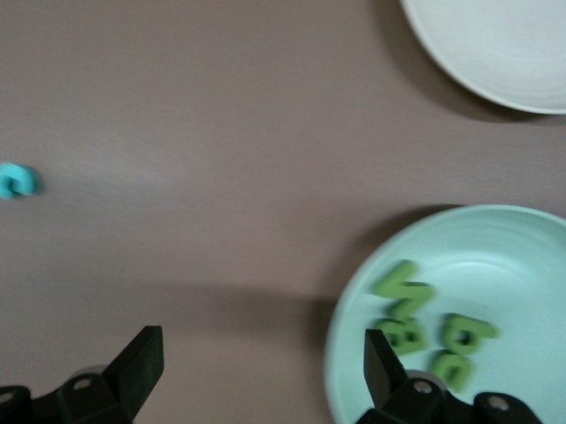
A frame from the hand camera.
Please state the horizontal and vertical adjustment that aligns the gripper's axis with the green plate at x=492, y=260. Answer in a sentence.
In the gripper frame, pointing the fingers straight at the green plate at x=492, y=260 calls for a shift of 5.7 inches right and 1.1 inches up.
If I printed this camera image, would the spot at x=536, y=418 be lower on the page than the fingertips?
Yes.
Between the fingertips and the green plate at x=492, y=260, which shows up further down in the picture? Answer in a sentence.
In the picture, the fingertips appear further down.
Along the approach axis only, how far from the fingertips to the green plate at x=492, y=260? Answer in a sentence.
The remaining forward travel before the fingers are even with the green plate at x=492, y=260 is 2.4 inches.
